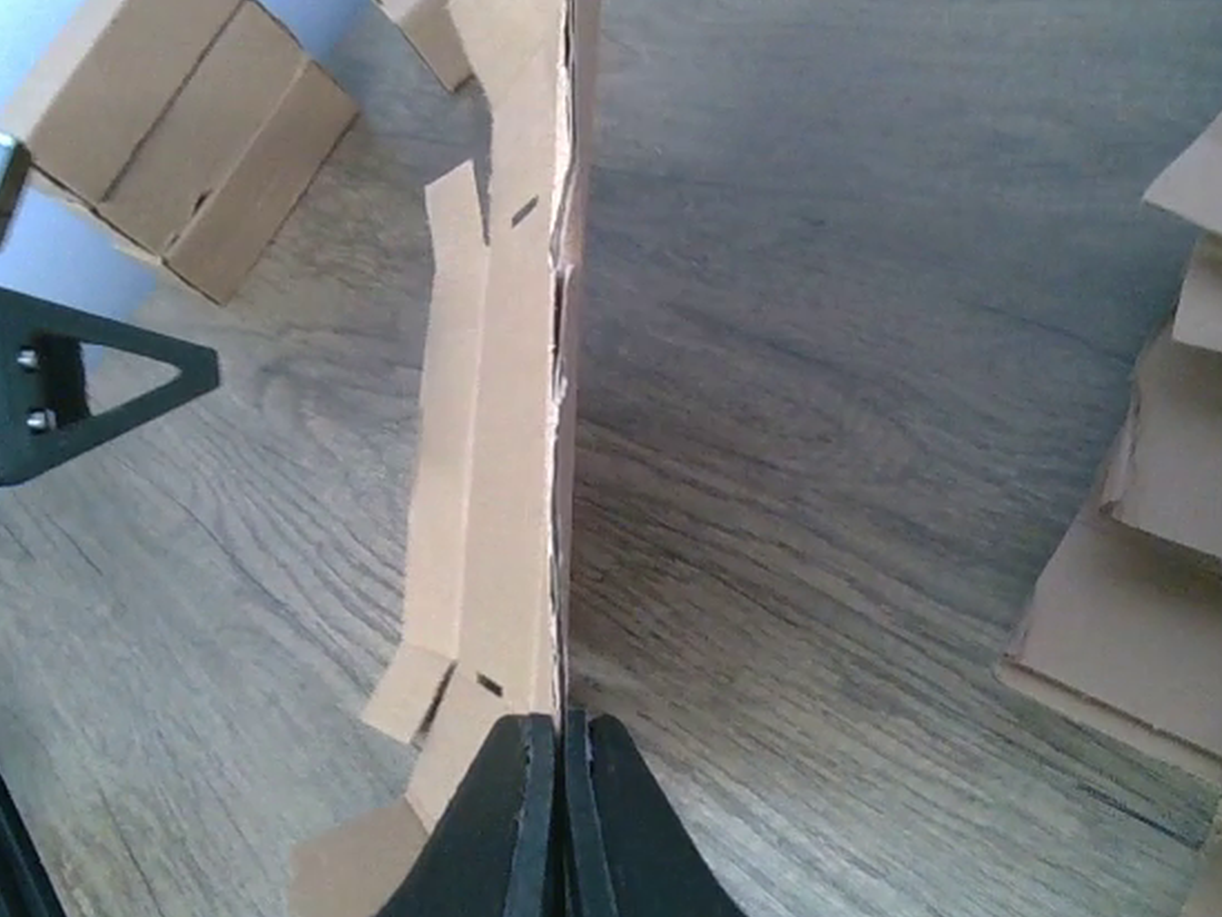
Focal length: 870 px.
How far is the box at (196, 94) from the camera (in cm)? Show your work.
True size ≈ 18.1 cm
Endpoints: (100, 223), (262, 8)
Size in the image = √((262 - 100)² + (223 - 8)²) = 269 px
Depth = focal length · true size / size in the image = 870 · 18.1 / 269 = 58.5 cm
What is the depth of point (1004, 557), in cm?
28.4
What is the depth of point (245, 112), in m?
0.592
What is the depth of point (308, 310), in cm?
56.1
